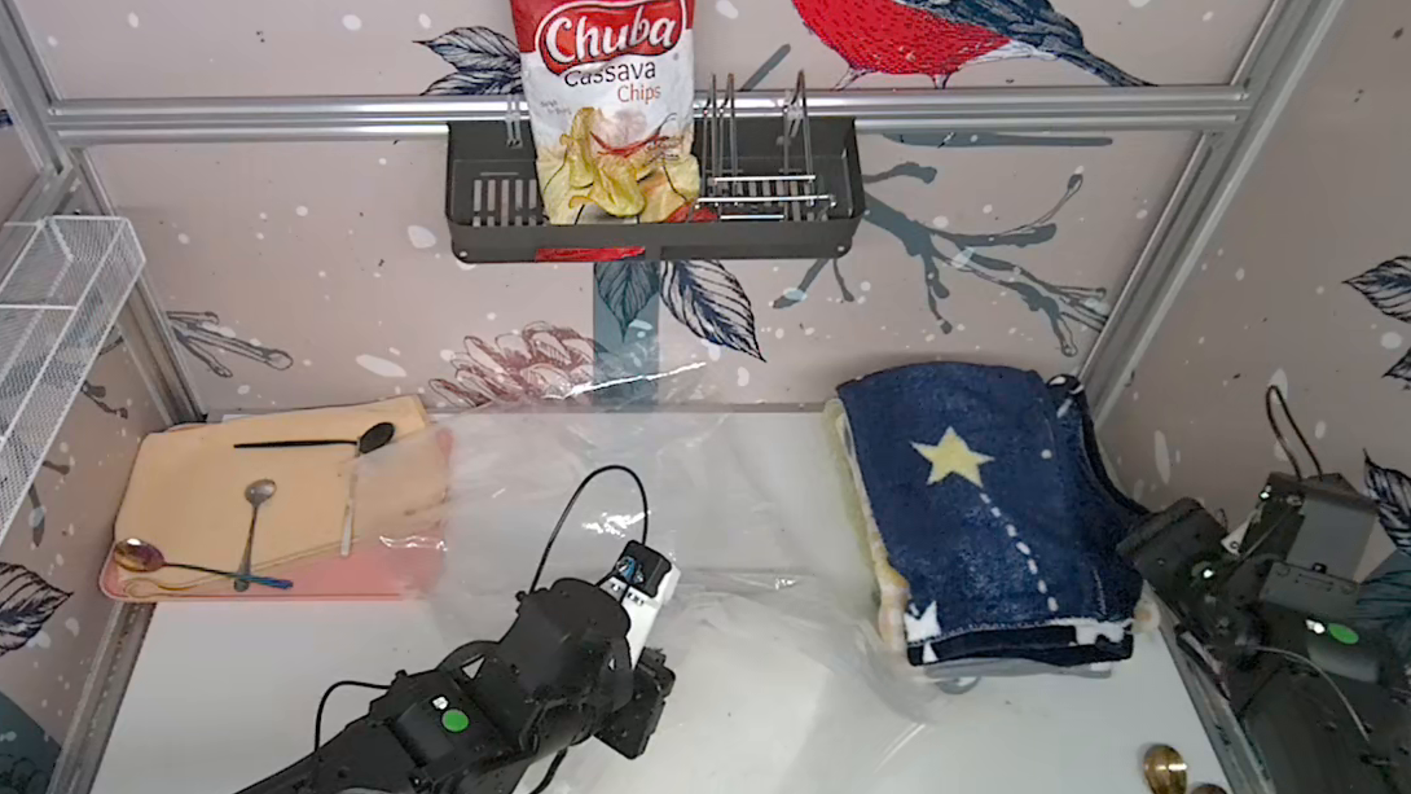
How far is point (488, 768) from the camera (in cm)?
54.7
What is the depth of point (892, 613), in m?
0.934
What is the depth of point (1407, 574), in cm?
79.4
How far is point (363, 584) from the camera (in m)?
1.064
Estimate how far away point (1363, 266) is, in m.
0.827
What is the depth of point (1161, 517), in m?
0.735
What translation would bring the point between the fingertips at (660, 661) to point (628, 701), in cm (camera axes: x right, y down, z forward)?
-3.1, 1.2, -9.6
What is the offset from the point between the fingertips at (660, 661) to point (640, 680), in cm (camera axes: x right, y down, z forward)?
-2.2, -0.5, -10.2
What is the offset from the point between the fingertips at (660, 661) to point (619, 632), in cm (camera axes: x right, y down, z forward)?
-4.0, -5.3, -19.4
